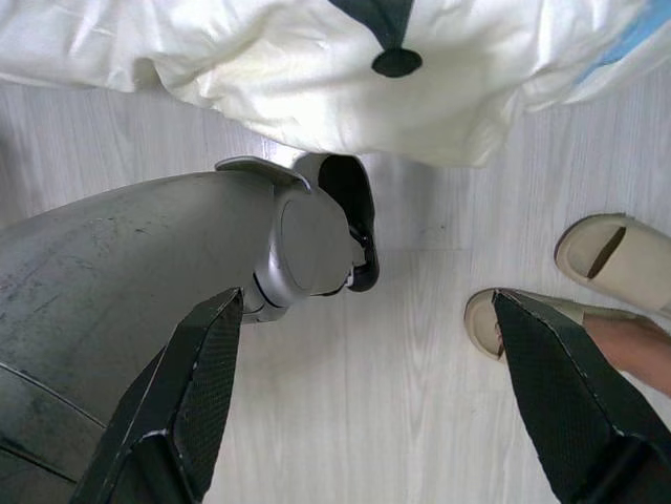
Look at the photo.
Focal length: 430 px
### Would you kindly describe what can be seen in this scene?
The view looks down at a pale wood-look floor between two dark gripper fingers. White fabric with dark and blue markings hangs across the top, and a large grey, rounded mechanical-looking object fills the left side. On the right are two beige slippers, one of them with a person's foot in it.

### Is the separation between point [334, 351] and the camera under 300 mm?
nope

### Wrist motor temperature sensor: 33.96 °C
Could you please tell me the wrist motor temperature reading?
The wrist motor temperature reads 33.96 °C.

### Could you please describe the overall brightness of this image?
Bright and fairly evenly lit

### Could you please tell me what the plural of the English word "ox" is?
The plural of "ox" is "oxen".

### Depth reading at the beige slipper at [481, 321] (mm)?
approximately 607 mm

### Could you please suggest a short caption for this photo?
Robot gripper's view over a pale floor

